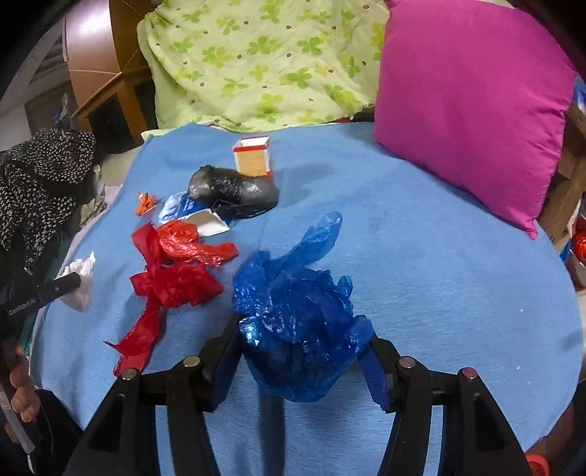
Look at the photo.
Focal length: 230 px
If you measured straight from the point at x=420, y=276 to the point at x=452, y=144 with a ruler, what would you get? Estimated: 0.204 meters.
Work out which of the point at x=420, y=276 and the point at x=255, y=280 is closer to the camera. It's the point at x=255, y=280.
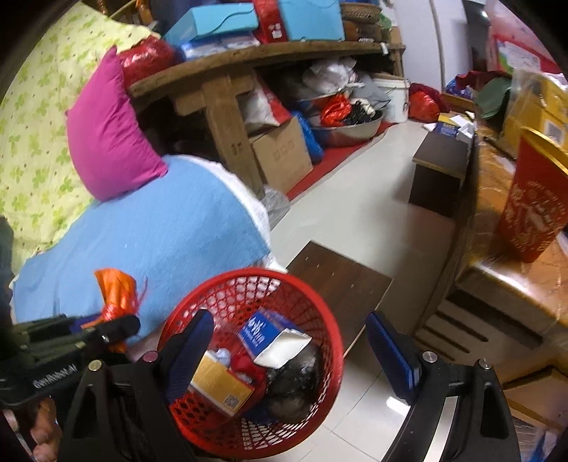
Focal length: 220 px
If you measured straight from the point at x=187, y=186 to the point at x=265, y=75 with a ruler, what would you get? Estimated: 0.996 meters.
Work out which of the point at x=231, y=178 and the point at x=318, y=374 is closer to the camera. It's the point at x=318, y=374.
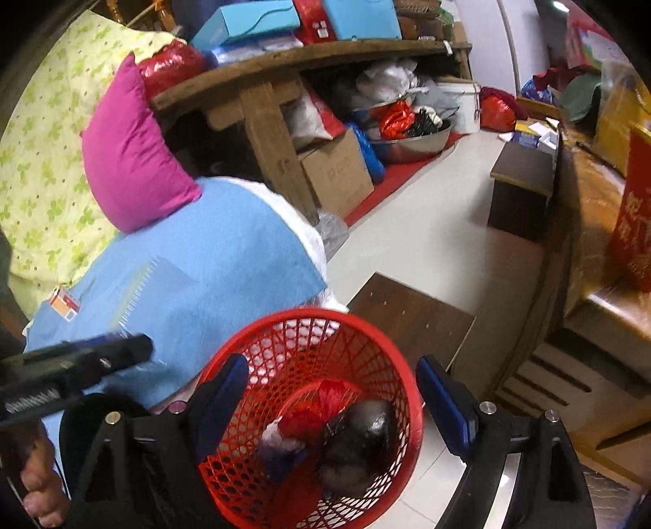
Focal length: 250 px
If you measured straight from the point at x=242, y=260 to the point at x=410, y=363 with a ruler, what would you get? Estimated: 0.265 meters.
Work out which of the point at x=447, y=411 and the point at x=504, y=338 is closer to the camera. It's the point at x=447, y=411.
